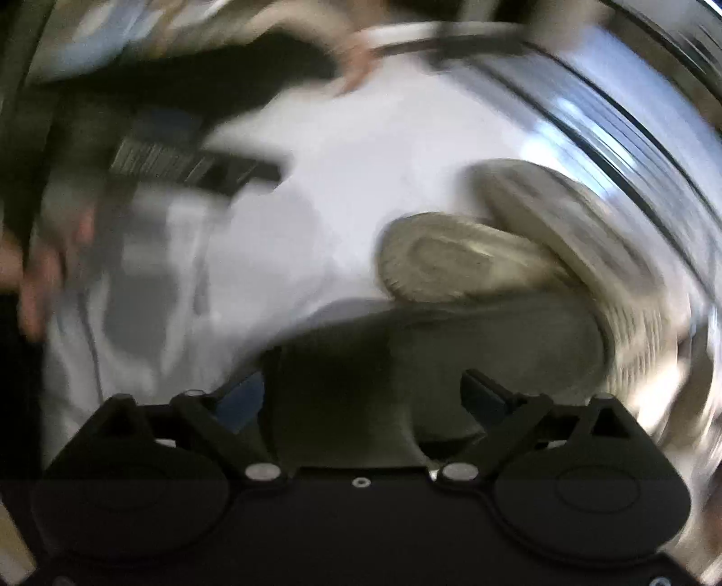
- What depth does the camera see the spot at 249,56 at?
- 0.279 metres or so.
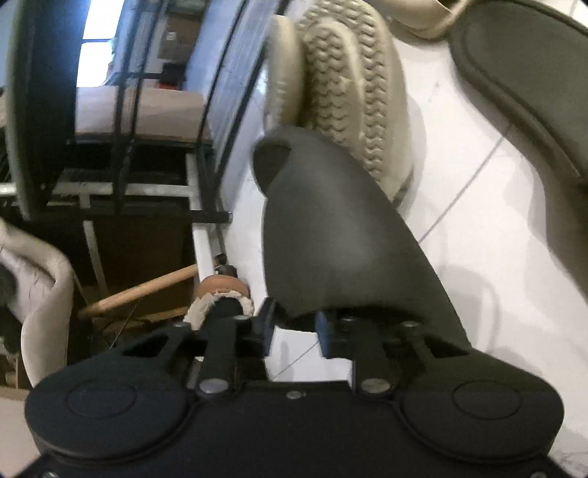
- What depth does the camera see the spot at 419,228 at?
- 0.199 metres or so.
